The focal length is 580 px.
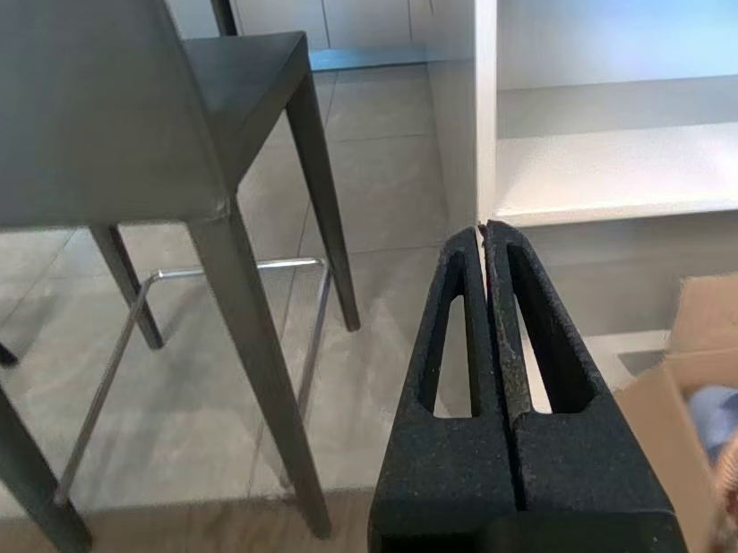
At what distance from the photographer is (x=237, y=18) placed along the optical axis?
2187 mm

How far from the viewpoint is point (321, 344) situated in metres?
1.122

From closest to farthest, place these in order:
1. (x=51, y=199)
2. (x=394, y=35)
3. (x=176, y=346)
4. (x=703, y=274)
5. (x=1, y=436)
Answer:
(x=51, y=199) < (x=1, y=436) < (x=703, y=274) < (x=176, y=346) < (x=394, y=35)

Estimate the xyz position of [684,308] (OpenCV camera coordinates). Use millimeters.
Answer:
(376, 38, 649)

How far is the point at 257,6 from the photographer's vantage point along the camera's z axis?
215.8 cm

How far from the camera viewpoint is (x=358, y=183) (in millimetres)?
1588

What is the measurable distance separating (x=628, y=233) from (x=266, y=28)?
170.8cm

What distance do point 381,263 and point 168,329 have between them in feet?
1.496

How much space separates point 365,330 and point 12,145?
740mm

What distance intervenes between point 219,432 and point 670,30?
929 mm

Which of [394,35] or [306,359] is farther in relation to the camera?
[394,35]

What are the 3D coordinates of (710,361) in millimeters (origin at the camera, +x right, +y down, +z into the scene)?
(438, 109, 696)

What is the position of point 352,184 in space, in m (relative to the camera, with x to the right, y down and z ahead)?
(-0.041, -0.249, 1.583)

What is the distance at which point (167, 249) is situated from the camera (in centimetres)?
145.8

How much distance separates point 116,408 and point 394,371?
1.601 feet

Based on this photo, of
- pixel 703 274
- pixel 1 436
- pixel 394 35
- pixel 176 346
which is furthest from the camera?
pixel 394 35

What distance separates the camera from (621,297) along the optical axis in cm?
93.8

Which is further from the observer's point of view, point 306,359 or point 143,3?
point 306,359

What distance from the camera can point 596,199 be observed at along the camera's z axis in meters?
0.581

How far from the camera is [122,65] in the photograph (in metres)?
0.434

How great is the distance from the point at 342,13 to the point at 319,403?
164.8 cm

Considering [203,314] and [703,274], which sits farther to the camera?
[203,314]

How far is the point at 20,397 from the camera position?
1.127 meters
